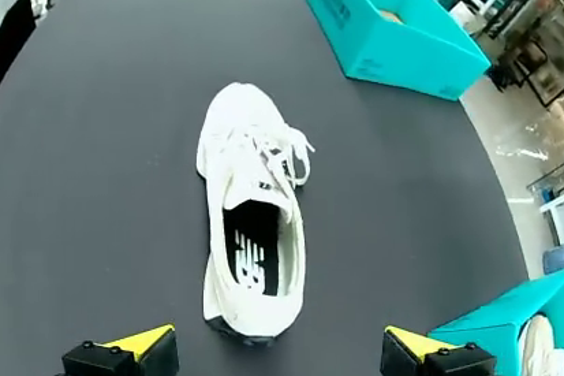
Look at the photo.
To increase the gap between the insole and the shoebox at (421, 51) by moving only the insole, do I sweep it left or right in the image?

left

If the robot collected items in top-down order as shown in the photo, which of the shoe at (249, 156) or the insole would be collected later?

the insole

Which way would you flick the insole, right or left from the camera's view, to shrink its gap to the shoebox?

right

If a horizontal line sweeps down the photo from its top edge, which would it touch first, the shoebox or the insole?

the shoebox

